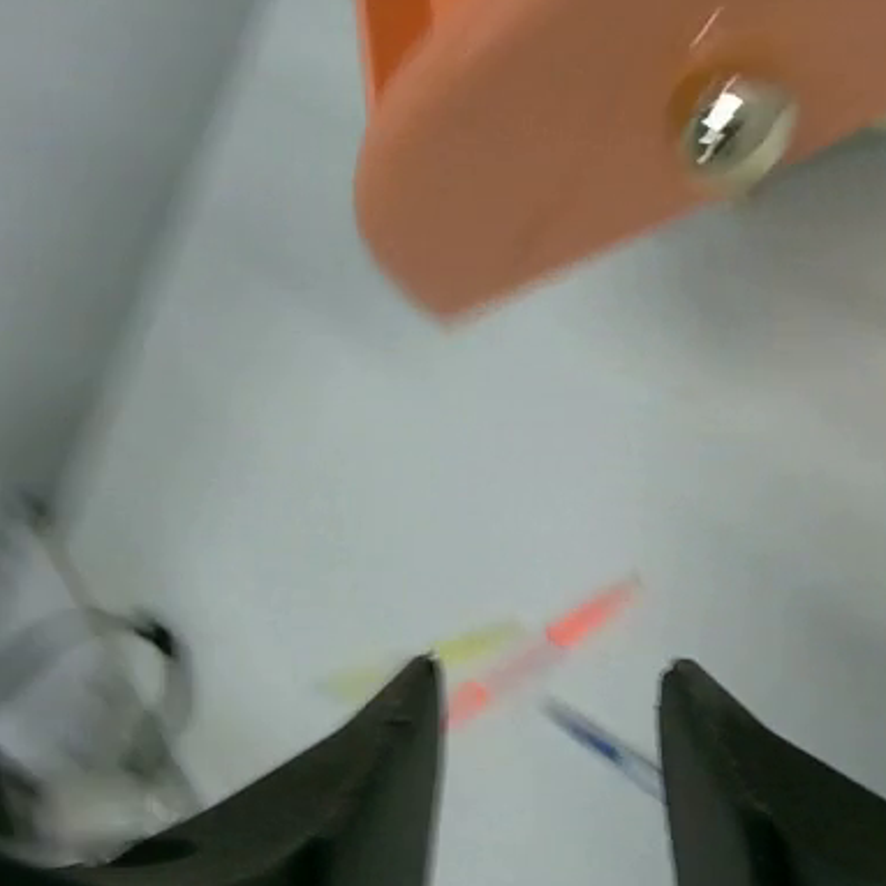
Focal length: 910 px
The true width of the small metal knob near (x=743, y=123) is 18mm.
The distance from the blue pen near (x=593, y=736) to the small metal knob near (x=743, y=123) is 300mm.
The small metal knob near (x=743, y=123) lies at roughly 163mm from the camera.
